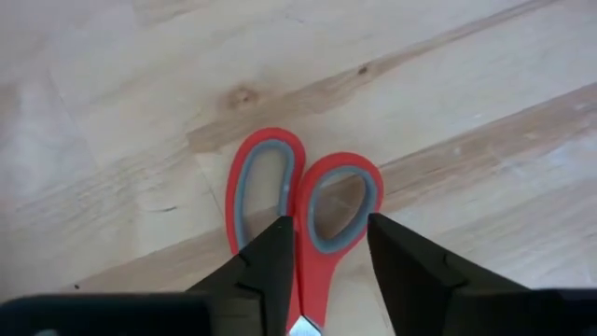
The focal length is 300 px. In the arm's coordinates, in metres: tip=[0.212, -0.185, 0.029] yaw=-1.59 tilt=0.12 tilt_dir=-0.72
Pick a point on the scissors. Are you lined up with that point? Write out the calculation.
Scissors: pixel (303, 202)
Where the gripper would land: (318, 197)
Gap right in the picture ~ -0.007 m
Gap up in the picture ~ -0.001 m
Picture right, in the arm's axes = (cos(yaw), sin(yaw)) = (cos(-1.59), sin(-1.59)) = (-0.019, -1.000)
Picture up, in the arm's axes = (-sin(yaw), cos(yaw)) = (1.000, -0.019)
Move = gap right * picture right + gap up * picture up = -0.007 * (-0.019, -1.000) + (-0.001) * (1.000, -0.019) = (-0.001, 0.007) m
Target = tip + move = (0.212, -0.185) + (-0.001, 0.007) = (0.211, -0.178) m
Distance to move = sqrt((-0.001)**2 + 0.007**2) = 0.007 m
Lined up (within 0.02 m)? 0.007 < 0.02, so yes
